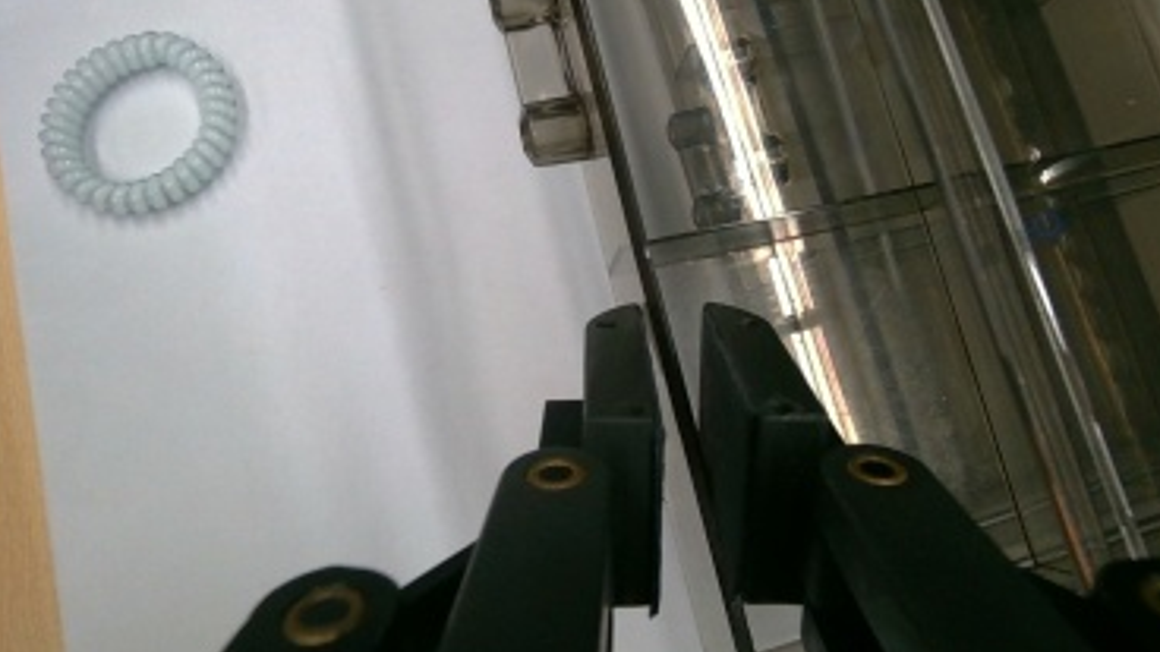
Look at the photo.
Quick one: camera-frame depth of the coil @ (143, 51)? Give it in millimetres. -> 195
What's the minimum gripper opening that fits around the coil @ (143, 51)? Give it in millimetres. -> 55
